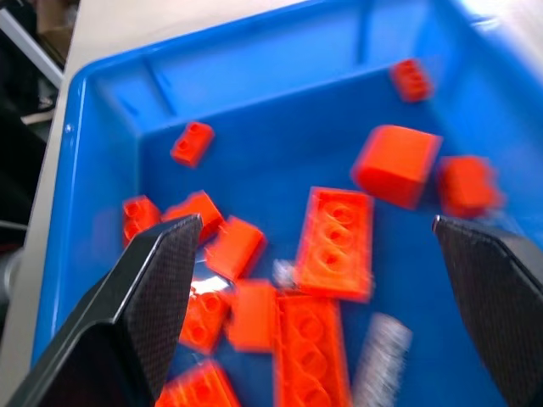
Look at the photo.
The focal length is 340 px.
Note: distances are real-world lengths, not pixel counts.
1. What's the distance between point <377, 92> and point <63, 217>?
approx 20.2 cm
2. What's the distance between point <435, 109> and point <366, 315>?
approx 13.6 cm
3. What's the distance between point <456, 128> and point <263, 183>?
approx 11.8 cm
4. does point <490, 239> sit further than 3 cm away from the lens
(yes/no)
yes
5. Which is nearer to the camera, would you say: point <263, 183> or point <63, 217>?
Point <63, 217> is nearer the lens.
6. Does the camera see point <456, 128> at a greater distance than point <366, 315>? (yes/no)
yes
